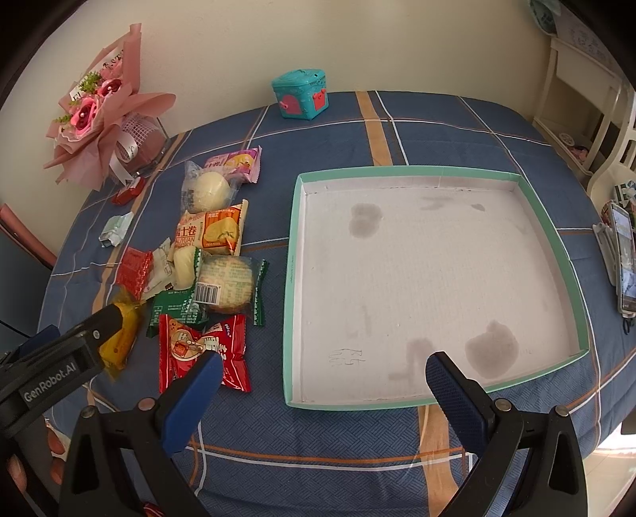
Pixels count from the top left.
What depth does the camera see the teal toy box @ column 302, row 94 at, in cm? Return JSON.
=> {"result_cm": 31.8}
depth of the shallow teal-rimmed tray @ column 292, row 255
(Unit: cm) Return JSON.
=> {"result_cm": 21.1}
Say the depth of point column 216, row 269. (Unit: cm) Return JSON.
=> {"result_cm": 20.7}
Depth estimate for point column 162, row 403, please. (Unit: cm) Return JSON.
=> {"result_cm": 6.2}
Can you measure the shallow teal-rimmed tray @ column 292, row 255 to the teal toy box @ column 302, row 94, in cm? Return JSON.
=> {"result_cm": 30.7}
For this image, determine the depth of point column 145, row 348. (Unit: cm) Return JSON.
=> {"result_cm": 21.9}
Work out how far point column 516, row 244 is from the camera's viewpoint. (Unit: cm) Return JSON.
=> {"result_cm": 20.8}
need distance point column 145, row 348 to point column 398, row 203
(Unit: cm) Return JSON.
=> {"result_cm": 33.0}
